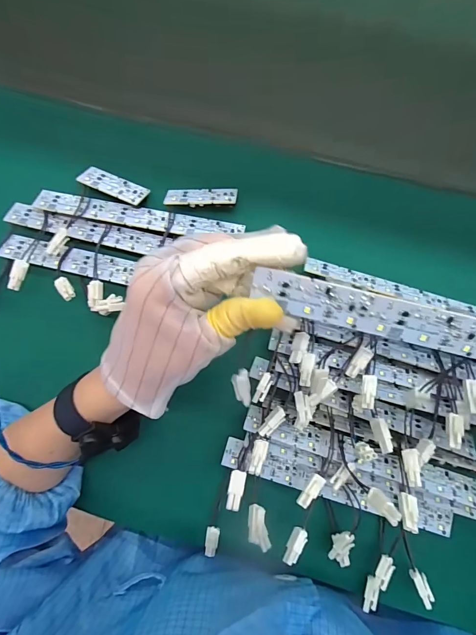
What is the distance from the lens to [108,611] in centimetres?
24.5

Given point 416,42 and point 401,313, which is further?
point 416,42

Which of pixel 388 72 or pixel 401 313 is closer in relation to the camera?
pixel 401 313

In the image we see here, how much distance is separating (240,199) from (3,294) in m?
0.235

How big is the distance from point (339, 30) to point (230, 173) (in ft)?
0.974

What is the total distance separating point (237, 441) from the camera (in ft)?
0.996

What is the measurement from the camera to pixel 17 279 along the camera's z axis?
1.017 ft

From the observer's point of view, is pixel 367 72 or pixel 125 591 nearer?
pixel 125 591

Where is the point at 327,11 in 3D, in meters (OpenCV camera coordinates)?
(0.112, -0.385, 0.471)

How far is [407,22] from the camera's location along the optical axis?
1.460ft

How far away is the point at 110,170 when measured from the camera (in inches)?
13.70

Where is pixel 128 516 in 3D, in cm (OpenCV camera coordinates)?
(-10.1, 18.3, 32.1)

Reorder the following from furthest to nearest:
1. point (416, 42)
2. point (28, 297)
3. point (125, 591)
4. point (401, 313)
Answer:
point (416, 42), point (28, 297), point (125, 591), point (401, 313)

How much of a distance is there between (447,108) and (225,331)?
43.6 cm

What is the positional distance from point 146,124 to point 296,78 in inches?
9.94

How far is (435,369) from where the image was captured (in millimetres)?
295

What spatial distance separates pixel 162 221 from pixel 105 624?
313mm

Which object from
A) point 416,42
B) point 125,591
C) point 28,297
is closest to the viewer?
point 125,591

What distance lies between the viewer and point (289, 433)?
0.962ft

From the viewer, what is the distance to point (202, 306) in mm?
208

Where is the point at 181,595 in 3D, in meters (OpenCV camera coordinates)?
(-0.039, 0.192, 0.238)

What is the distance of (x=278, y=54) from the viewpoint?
495 millimetres

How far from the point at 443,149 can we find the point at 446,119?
34 mm
